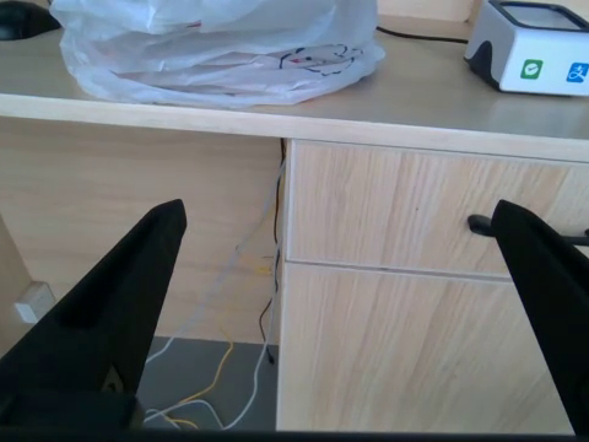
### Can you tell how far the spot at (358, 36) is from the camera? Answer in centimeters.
33.3 cm from the camera.

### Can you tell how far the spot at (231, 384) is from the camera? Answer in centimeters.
109.5 cm from the camera.

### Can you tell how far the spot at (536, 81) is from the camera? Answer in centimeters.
36.9 cm from the camera.

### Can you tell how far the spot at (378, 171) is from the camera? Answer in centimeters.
33.4 cm from the camera.

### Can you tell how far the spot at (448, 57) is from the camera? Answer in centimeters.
48.2 cm from the camera.

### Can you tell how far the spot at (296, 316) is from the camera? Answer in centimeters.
46.2 cm from the camera.

